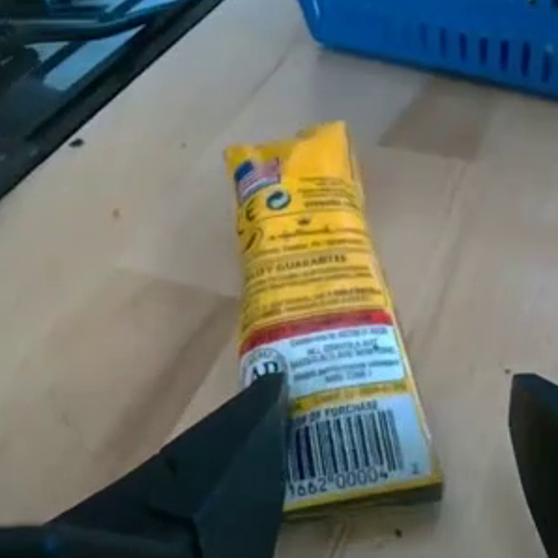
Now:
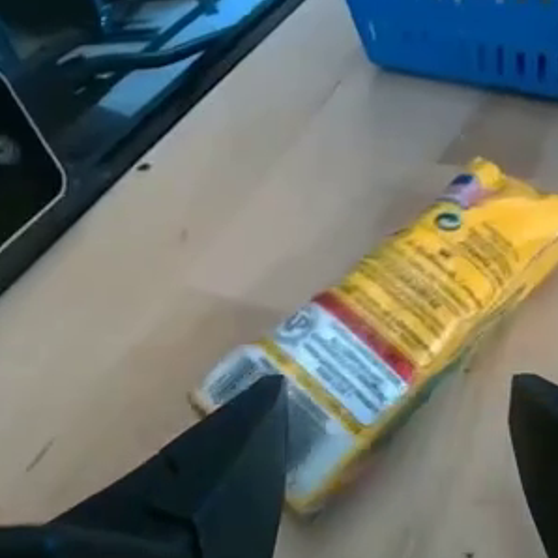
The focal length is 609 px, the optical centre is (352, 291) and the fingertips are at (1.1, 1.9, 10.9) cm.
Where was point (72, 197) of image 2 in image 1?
out of view
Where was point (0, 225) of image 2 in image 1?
out of view
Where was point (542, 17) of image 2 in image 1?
[483, 1]
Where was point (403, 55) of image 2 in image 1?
[347, 34]
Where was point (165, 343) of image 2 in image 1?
[93, 324]
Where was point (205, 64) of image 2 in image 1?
[144, 39]
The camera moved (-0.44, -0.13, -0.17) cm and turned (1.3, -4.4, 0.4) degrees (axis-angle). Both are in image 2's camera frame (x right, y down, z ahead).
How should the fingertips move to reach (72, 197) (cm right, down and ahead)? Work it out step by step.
In image 1: out of view, so can't triangulate
Estimated depth: about 19.0 cm
Right of the camera = (x - centre x) * depth / focal length = (72 - 352) * 19.0 / 609 = -8.7 cm
Down from the camera = (y - centre y) * depth / focal length = (197 - 291) * 19.0 / 609 = -2.9 cm
From the fingertips = (right, down, depth) - fingertips = (-8.7, -2.9, 19.0) - (1.1, 1.9, 10.9) = (-9.8, -4.8, 8.1) cm
Is that point where the fingertips would close? no
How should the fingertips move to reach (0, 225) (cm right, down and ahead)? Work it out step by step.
In image 1: out of view, so can't triangulate
Estimated depth: about 16.8 cm
Right of the camera = (x - centre x) * depth / focal length = (0 - 352) * 16.8 / 609 = -9.7 cm
Down from the camera = (y - centre y) * depth / focal length = (225 - 291) * 16.8 / 609 = -1.8 cm
From the fingertips = (right, down, depth) - fingertips = (-9.7, -1.8, 16.8) - (1.1, 1.9, 10.9) = (-10.8, -3.7, 5.9) cm
Is that point where the fingertips would close? no
